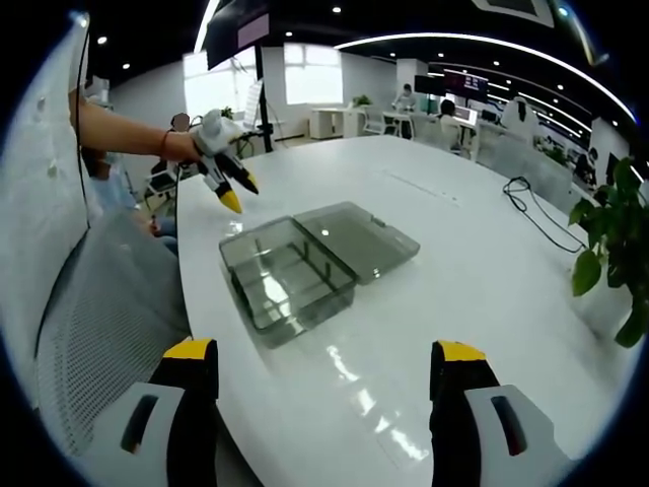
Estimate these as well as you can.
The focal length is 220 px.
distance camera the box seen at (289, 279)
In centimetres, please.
About 27.8 cm.
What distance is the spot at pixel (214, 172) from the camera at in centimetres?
I'd estimate 33.2 cm.
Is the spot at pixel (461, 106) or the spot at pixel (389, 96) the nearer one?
That would be the spot at pixel (461, 106).
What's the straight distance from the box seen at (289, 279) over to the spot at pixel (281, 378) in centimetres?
13.3 cm or so.
